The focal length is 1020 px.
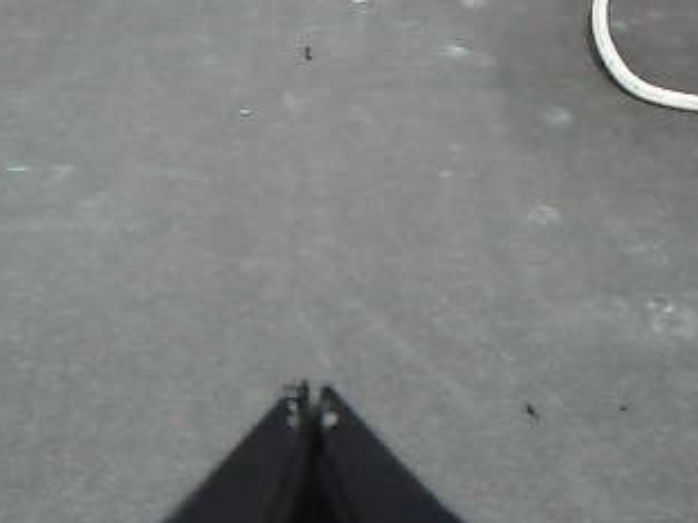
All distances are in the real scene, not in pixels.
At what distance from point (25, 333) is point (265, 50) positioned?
23.4 cm

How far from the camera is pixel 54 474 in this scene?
279 millimetres

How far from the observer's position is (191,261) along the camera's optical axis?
361mm

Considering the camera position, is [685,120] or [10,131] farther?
[685,120]

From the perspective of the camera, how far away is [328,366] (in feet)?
1.051

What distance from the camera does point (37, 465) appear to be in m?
0.281

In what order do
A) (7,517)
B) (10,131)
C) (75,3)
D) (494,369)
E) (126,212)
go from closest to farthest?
(7,517) < (494,369) < (126,212) < (10,131) < (75,3)

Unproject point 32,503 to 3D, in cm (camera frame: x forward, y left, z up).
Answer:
(27.1, 8.4, -6.4)

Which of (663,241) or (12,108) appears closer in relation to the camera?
(663,241)

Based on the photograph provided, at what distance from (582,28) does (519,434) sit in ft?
1.048

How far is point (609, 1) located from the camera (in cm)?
59.0

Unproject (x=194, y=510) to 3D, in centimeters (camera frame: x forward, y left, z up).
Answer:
(9.7, 1.5, -2.4)

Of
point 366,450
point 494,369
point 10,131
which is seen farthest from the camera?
point 10,131

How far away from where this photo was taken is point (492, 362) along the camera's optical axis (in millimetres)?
326

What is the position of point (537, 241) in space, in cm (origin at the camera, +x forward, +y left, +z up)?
(38.3, -7.0, 0.8)

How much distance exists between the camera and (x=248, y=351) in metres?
0.324

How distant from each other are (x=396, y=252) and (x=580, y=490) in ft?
0.388

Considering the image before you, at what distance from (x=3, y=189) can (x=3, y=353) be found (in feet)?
0.323

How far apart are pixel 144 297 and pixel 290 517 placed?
0.244 metres

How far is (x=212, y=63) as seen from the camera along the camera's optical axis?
494 mm

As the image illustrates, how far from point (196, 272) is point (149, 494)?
0.100 metres

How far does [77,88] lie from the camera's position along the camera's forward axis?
466 mm

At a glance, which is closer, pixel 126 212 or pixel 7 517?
pixel 7 517
